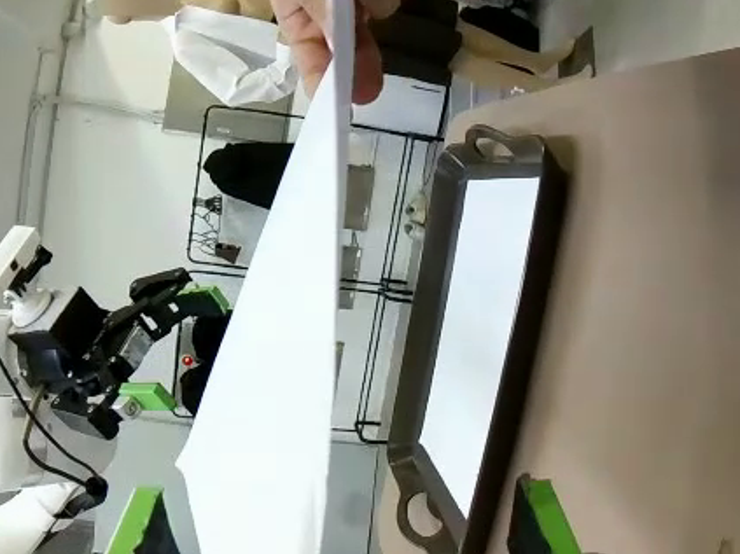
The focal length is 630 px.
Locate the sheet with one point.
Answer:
[282, 392]

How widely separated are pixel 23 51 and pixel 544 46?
3043 millimetres

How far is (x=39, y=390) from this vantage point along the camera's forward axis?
1.572 ft

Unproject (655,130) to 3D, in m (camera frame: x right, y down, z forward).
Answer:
(0.175, -0.091, 0.355)

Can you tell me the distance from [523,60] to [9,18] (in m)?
2.81

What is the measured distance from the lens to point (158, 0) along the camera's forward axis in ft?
6.45

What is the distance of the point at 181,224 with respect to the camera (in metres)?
4.30

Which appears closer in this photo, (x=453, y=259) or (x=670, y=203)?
(x=670, y=203)

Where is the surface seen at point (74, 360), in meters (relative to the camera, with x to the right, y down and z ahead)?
(-0.229, 0.064, 0.451)

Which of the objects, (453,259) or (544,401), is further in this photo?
(453,259)

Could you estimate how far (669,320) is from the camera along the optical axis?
325 mm

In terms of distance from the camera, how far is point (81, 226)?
4223mm

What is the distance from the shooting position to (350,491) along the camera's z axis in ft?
15.97

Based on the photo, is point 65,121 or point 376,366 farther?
point 376,366

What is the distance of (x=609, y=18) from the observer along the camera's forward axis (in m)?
1.99

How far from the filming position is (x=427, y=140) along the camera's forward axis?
443.5 cm

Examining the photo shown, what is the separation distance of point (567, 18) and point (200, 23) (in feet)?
4.72

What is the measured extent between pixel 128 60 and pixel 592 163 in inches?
173.45
